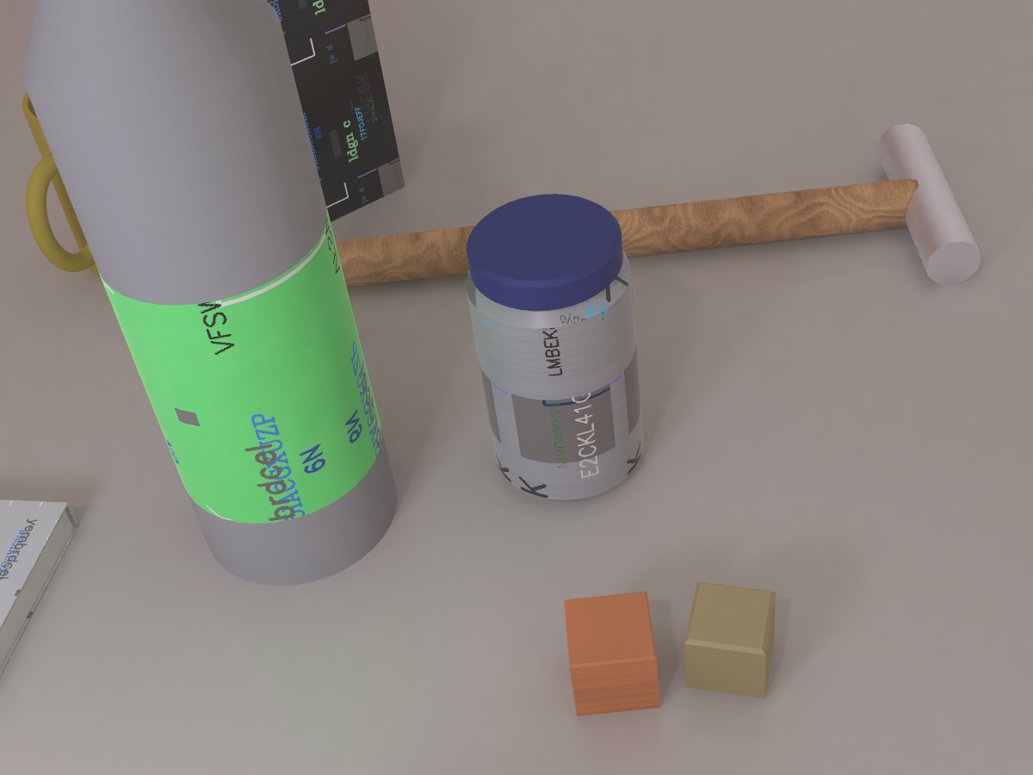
> How far does the camera sit from the hammer seen at [735, 222]?
1: 39.3 centimeters 2: 71.0 centimeters 3: 12.1 centimeters 4: 21.8 centimeters
2
> I wonder if point [293, 4] is further away from the camera than the jar seen at [556, 344].
1: No 2: Yes
2
> Depth of the block seen at [611, 654] from the viewer?
1: 109.9 centimeters 2: 22.8 centimeters 3: 10.4 centimeters 4: 50.1 centimeters
4
> Depth to point [1001, 405], please.
1: 61.7 centimeters 2: 29.9 centimeters
1
> Where along the depth axis is point [972, 294], counting from the camera?
1: 67.7 centimeters 2: 121.5 centimeters
1
> What is the depth value of point [64, 256]?
1: 72.4 centimeters 2: 200.2 centimeters 3: 120.4 centimeters
1
